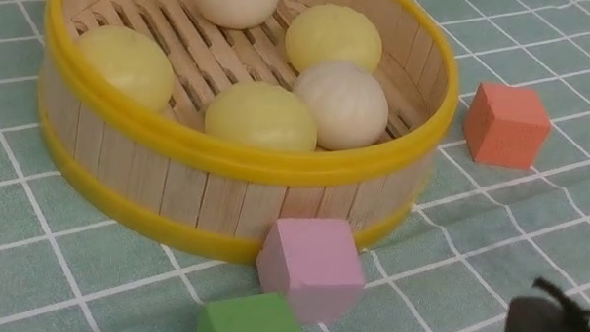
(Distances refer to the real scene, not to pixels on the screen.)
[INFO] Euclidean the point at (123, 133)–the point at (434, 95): 18.1 centimeters
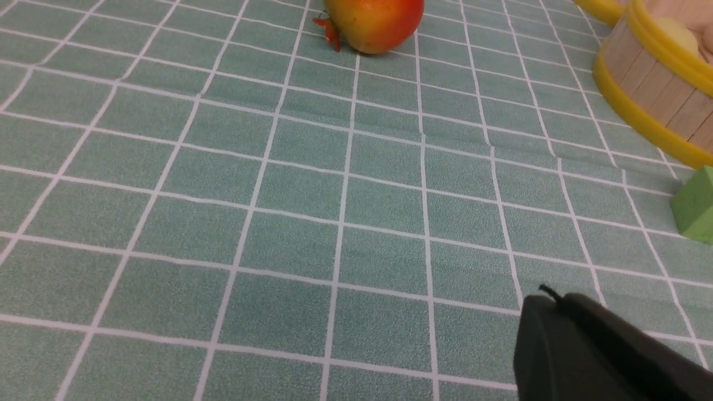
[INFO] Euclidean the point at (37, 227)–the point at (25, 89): 10.3 centimeters
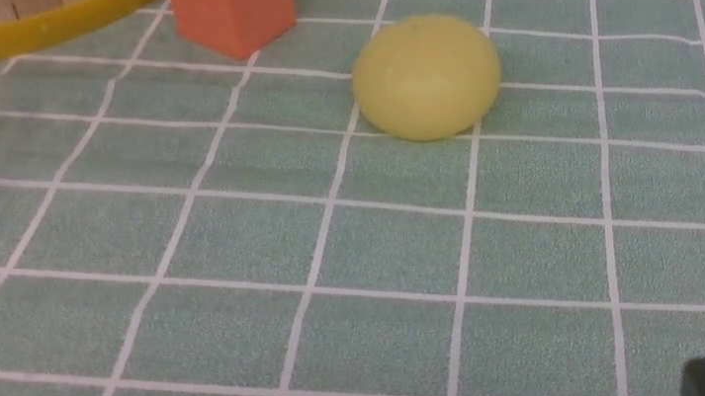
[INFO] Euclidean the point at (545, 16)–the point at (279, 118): 13.4 centimeters
